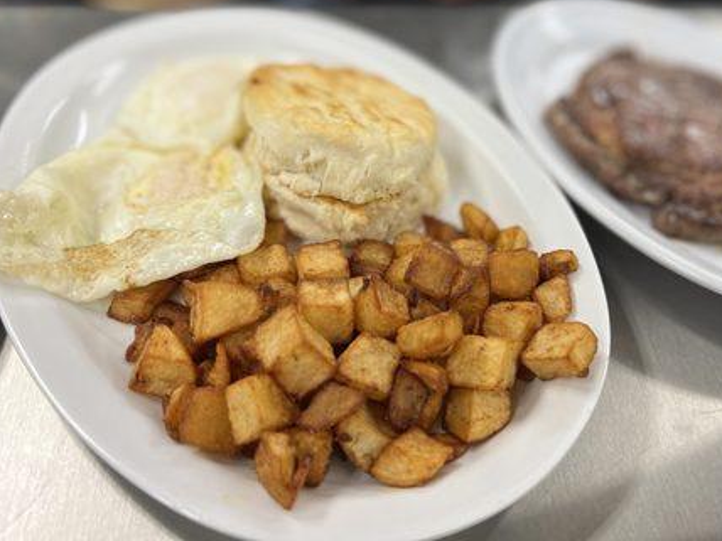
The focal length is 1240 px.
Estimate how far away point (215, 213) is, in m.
0.541
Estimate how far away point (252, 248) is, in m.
0.533
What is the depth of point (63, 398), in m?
0.479
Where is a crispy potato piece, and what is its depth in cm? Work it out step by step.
Location: (294, 353)
Edge pixels: (267, 321), (319, 385)
Span in pixels = √((319 − 267)² + (385 − 321)²) = 82 px
Actual span ≈ 3.3 cm
Distance from the camera = focal length × actual span / span in pixels = 1240 × 3.3 / 82 = 49.9 cm
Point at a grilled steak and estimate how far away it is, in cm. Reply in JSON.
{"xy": [678, 149], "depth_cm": 63.7}
